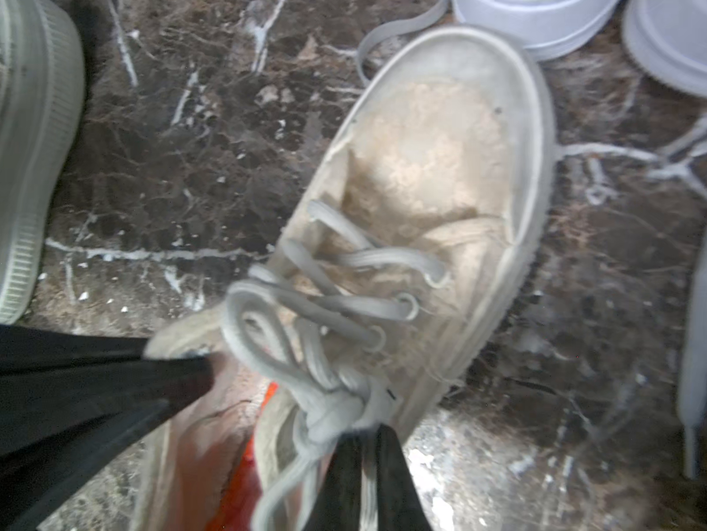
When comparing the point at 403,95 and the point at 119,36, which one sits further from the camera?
the point at 119,36

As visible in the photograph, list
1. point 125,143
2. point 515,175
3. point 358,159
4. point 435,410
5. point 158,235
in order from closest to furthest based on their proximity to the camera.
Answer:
point 515,175 → point 358,159 → point 435,410 → point 158,235 → point 125,143

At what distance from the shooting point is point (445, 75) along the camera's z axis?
0.11m

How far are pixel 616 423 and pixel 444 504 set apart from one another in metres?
0.08

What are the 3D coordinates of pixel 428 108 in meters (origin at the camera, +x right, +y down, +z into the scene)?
(0.028, -0.055, 0.112)

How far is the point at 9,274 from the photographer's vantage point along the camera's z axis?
0.24 meters

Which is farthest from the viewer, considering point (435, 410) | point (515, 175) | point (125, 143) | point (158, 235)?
point (125, 143)

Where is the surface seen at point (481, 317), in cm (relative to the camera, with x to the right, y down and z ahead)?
(4.5, 1.7, 10.2)

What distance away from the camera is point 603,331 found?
12.6 centimetres

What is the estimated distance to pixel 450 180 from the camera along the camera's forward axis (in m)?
0.11

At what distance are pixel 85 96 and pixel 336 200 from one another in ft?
0.92

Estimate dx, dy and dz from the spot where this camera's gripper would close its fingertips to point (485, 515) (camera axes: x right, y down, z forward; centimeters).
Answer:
(5.8, 5.5, 3.9)

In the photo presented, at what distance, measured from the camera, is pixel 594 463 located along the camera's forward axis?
12.2 cm

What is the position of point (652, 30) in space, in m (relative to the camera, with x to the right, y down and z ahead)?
(0.117, -0.086, 0.114)

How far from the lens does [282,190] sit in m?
0.19

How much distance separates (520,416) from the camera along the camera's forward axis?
5.23 inches

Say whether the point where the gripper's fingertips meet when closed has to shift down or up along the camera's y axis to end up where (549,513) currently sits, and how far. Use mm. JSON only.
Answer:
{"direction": "down", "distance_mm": 49}

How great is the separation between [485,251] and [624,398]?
0.09 m

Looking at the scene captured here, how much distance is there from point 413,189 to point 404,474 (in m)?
0.09

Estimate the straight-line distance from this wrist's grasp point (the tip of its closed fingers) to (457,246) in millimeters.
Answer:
67

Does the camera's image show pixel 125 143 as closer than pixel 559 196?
No

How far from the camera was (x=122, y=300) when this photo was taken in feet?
0.73

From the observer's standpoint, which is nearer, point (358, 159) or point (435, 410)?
point (358, 159)

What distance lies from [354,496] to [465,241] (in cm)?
7.6

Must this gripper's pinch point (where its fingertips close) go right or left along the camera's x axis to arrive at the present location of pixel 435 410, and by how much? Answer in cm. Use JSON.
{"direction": "right", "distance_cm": 3.7}

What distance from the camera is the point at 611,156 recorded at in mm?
132

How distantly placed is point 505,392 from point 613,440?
0.04m
